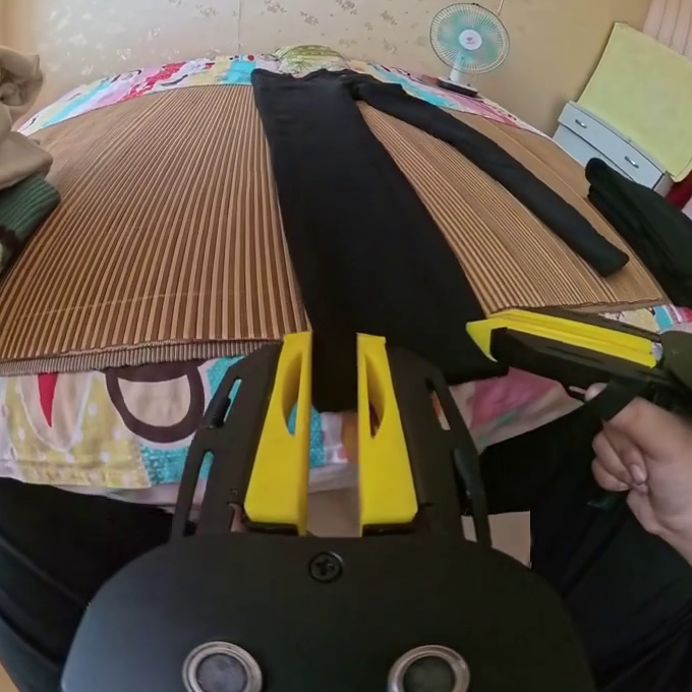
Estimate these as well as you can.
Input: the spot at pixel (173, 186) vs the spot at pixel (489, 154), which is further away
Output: spot at pixel (489, 154)
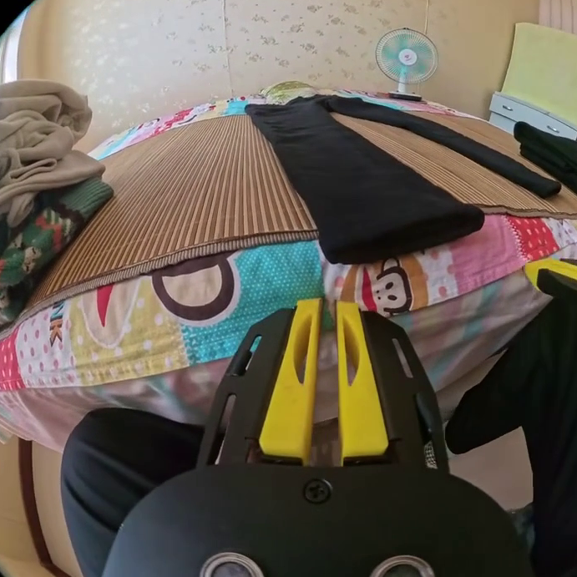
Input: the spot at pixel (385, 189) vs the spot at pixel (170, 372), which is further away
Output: spot at pixel (385, 189)
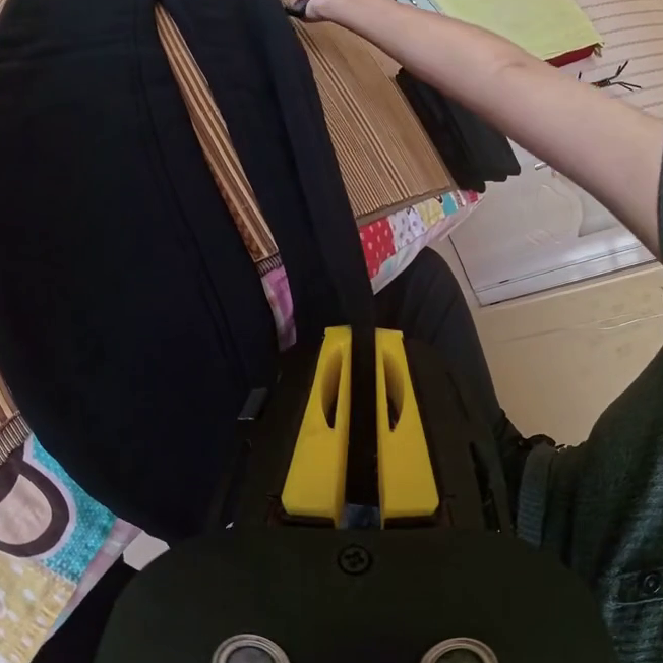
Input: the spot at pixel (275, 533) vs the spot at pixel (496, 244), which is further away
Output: spot at pixel (496, 244)
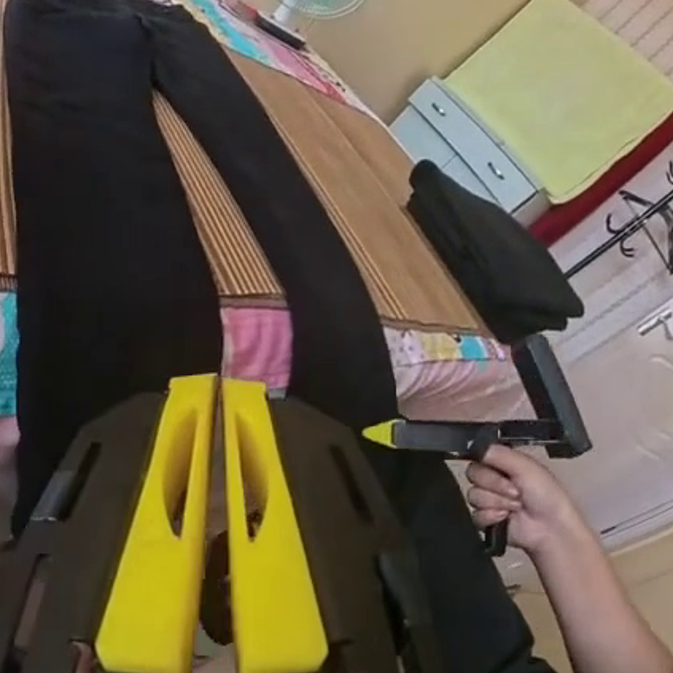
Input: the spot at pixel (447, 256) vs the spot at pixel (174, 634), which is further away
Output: spot at pixel (447, 256)
